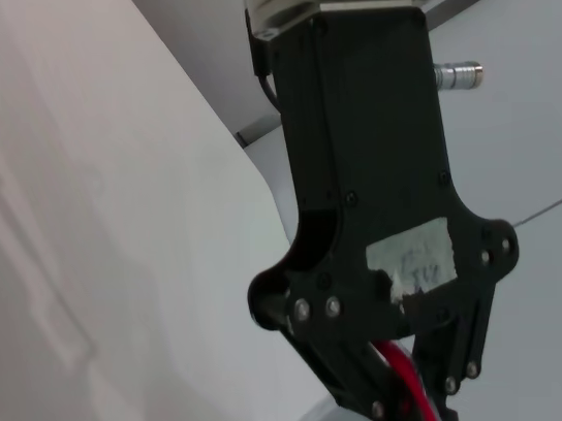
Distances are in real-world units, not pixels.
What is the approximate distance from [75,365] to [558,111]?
2.359ft

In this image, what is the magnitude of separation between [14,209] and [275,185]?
77.0 centimetres

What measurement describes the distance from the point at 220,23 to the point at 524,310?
60.5cm

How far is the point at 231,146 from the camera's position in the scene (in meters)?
0.922

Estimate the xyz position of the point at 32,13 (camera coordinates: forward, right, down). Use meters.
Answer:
(0.471, -0.182, -0.144)

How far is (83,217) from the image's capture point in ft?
1.209

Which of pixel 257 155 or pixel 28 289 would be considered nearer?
pixel 28 289

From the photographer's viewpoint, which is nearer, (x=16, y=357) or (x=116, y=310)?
(x=16, y=357)

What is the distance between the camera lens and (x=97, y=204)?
0.395 m

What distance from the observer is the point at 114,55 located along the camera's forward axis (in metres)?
0.605

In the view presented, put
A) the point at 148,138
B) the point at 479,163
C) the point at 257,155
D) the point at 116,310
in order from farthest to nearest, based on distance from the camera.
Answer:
1. the point at 257,155
2. the point at 479,163
3. the point at 148,138
4. the point at 116,310

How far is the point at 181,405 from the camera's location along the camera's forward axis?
1.148 feet

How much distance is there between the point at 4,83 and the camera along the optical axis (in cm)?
37.3

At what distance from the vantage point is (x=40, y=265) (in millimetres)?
307

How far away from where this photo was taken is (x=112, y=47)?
60.9cm

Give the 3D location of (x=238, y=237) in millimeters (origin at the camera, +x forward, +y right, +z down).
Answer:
(654, -45, 29)

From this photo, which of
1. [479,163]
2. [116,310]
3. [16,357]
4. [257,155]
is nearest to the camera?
[16,357]

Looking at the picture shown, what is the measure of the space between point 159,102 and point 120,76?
0.080 metres

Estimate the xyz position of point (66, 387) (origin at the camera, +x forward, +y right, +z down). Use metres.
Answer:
(0.275, -0.093, 0.077)

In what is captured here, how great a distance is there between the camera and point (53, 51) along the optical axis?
0.469m

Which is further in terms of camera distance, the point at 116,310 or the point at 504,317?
the point at 504,317

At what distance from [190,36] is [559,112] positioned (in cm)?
53.8

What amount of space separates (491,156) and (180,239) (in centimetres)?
50.5
